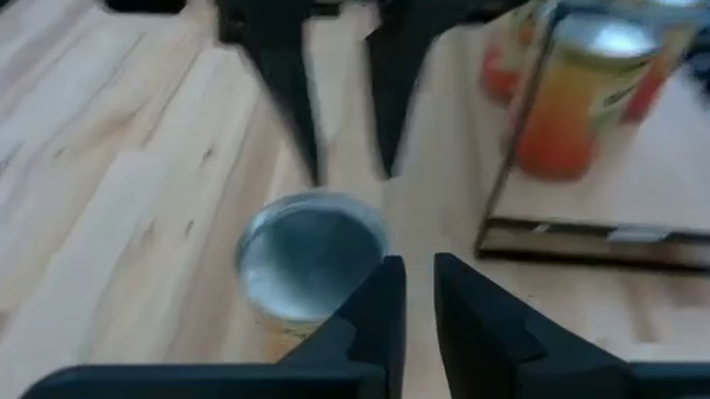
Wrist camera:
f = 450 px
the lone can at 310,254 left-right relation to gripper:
left
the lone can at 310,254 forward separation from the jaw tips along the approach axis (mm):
81
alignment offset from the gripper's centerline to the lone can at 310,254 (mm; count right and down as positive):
(-40, 37)
